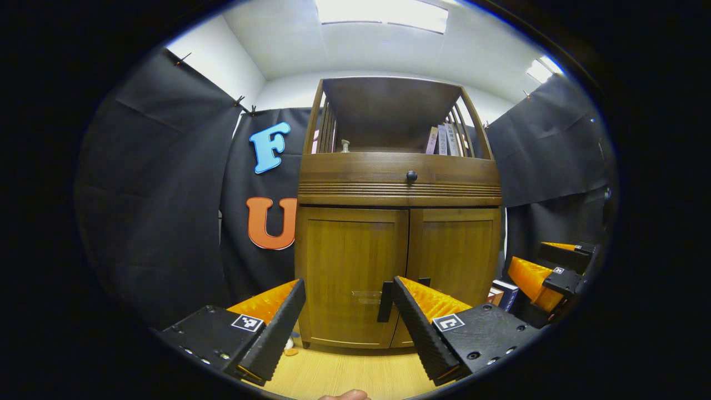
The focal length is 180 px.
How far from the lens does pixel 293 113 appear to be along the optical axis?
101.6 cm

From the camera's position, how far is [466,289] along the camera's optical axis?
0.354m

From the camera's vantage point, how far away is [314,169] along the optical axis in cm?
43.2

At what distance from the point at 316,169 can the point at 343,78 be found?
0.488 meters

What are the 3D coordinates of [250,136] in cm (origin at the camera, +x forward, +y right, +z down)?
(90.2, -64.3, -45.8)

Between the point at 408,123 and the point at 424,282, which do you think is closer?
the point at 424,282

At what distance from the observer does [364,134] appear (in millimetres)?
898

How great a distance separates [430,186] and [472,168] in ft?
0.495

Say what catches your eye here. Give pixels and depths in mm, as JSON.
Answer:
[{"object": "cabinet", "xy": [398, 266], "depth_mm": 385}]

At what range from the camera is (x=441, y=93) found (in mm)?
564

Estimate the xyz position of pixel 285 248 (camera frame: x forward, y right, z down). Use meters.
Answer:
(0.800, -0.336, 0.262)

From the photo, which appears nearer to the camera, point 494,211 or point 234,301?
point 494,211

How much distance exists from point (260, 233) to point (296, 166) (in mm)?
441

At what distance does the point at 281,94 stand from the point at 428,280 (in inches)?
86.59

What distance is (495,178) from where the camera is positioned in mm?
373

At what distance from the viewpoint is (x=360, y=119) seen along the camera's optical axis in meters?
0.796

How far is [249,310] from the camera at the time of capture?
0.077m
